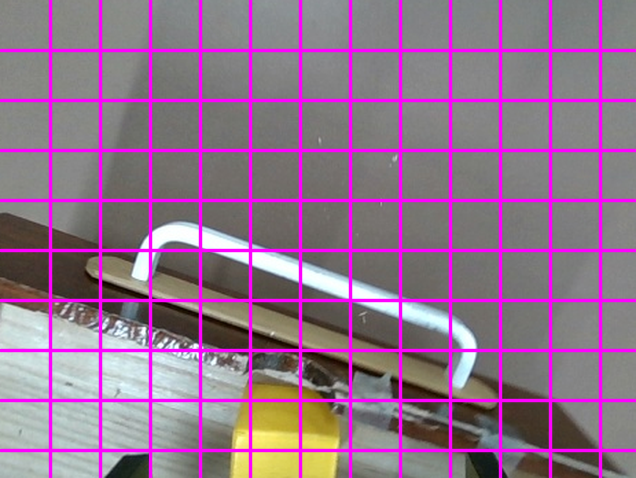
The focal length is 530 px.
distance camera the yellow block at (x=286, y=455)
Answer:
~23.5 centimetres
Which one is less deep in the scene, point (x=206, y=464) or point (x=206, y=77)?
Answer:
point (x=206, y=464)
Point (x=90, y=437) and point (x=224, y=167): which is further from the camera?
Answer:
point (x=224, y=167)
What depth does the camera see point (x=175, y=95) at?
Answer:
~37.1 centimetres
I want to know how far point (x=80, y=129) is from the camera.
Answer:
~37.4 centimetres
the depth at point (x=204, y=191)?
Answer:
~38.4 centimetres
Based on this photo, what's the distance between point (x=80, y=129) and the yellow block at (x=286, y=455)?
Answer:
~26.5 centimetres
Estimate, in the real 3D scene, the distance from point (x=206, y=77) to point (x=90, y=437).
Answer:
~23.7 centimetres
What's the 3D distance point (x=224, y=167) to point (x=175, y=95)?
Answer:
~5.7 centimetres
